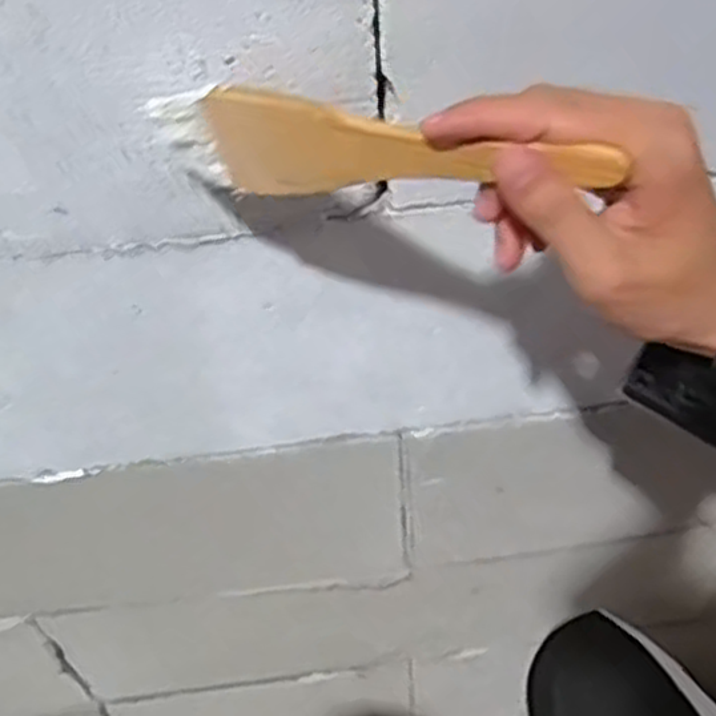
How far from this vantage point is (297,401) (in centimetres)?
60.6

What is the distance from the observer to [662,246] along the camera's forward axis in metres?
0.33

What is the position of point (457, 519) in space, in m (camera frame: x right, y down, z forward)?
(0.076, 0.124, 0.745)

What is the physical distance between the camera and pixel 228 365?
0.57 meters

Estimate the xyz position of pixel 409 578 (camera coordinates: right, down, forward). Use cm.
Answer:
(4.4, 18.6, 82.6)

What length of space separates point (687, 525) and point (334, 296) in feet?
1.45

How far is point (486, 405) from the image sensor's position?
641mm

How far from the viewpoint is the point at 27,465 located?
0.61m

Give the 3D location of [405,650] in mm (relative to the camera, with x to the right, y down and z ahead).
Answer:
(45, 275, 923)

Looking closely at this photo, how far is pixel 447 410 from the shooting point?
2.097 ft

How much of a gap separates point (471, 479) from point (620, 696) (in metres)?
0.18

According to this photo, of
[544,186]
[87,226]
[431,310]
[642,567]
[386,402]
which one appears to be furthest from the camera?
[642,567]

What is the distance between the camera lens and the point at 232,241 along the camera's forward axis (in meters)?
0.49

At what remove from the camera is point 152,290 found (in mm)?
516

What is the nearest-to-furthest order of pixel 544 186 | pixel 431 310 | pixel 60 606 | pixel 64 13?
1. pixel 544 186
2. pixel 64 13
3. pixel 431 310
4. pixel 60 606

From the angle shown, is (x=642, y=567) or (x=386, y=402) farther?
(x=642, y=567)

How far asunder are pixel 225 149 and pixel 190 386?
21.6 cm

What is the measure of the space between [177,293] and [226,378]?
0.261ft

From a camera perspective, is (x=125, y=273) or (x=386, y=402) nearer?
(x=125, y=273)

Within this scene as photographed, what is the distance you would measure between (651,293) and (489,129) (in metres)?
0.08

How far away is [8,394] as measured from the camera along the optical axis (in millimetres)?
562

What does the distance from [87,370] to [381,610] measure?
0.42m
